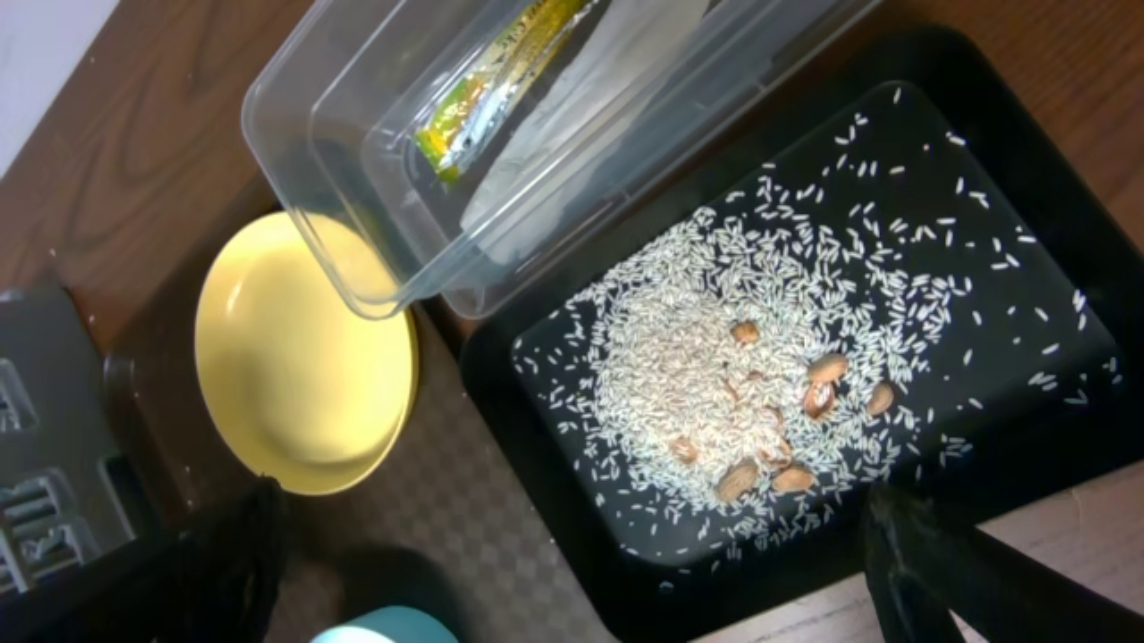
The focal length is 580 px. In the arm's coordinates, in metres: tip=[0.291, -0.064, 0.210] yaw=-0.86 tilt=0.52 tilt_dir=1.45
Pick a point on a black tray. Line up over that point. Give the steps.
Black tray: pixel (1023, 467)
Where the gripper would land: (721, 366)
Offset right in the picture ≈ 0.130 m
Offset up in the picture ≈ -0.036 m
Picture right, in the arm's axes = (cos(yaw), sin(yaw)) = (cos(-0.86), sin(-0.86)) = (0.652, -0.758)
Picture up, in the arm's axes = (-sin(yaw), cos(yaw)) = (0.758, 0.652)
Move = offset right × picture right + offset up × picture up = 0.130 × (0.652, -0.758) + (-0.036) × (0.758, 0.652) = (0.057, -0.122) m
Target = tip + move = (0.291, -0.064) + (0.057, -0.122) = (0.348, -0.186) m
Distance to move = √(0.057² + (-0.122)²) = 0.135 m
Lined up to begin with (within 0.02 m)? 0.135 ≥ 0.02, so no
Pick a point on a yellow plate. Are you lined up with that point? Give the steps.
Yellow plate: pixel (308, 368)
Where the gripper would land: (721, 366)
Offset right in the picture ≈ -0.274 m
Offset up in the picture ≈ -0.018 m
Picture right, in the arm's axes = (cos(yaw), sin(yaw)) = (cos(-0.86), sin(-0.86)) = (0.652, -0.758)
Picture up, in the arm's axes = (-sin(yaw), cos(yaw)) = (0.758, 0.652)
Move = offset right × picture right + offset up × picture up = -0.274 × (0.652, -0.758) + (-0.018) × (0.758, 0.652) = (-0.192, 0.196) m
Target = tip + move = (0.291, -0.064) + (-0.192, 0.196) = (0.099, 0.132) m
Distance to move = √((-0.192)² + 0.196²) = 0.274 m
Lined up (within 0.02 m)? 0.274 ≥ 0.02, so no
